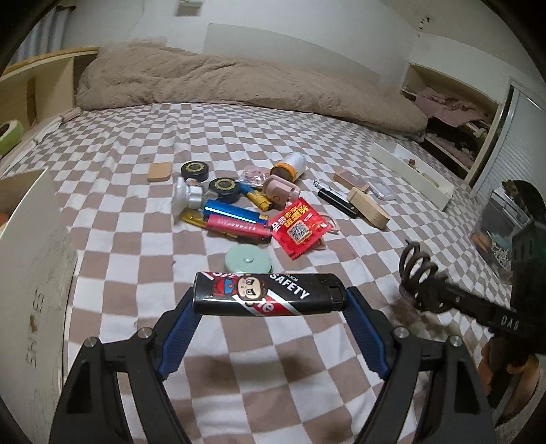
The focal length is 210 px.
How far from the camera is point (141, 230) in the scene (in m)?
0.226

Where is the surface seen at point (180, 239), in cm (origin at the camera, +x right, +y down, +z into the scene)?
(-10.7, 0.6, 23.3)

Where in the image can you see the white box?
(31, 273)

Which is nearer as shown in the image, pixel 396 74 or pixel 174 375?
pixel 174 375

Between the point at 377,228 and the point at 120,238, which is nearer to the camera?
the point at 120,238

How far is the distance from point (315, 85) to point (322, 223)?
837mm

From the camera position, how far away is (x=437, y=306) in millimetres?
141

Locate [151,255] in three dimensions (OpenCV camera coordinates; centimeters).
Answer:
(-13.3, 2.3, 20.5)

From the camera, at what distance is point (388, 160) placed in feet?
1.858

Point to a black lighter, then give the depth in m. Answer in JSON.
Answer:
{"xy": [268, 294], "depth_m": 0.100}

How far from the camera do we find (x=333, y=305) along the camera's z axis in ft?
0.333

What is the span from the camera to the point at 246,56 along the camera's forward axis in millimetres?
801

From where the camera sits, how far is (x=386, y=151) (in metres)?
0.554

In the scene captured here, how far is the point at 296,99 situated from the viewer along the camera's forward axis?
75.9 cm

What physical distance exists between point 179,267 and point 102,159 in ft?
1.073

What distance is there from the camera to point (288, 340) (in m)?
0.172

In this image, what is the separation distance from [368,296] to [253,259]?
141 mm

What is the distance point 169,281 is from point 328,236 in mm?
209

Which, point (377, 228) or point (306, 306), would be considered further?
point (377, 228)
